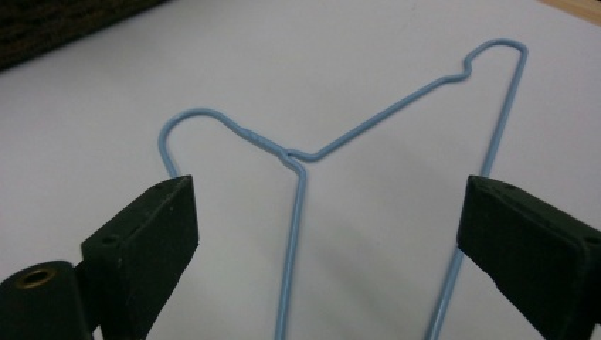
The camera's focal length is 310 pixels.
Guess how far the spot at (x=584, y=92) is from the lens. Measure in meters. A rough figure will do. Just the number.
0.23
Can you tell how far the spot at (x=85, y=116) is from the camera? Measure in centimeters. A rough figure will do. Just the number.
21
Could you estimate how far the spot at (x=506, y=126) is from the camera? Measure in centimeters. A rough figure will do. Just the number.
21
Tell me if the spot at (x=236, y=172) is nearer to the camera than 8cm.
No.
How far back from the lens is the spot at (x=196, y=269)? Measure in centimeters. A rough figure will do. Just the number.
16
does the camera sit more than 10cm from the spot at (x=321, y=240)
Yes.
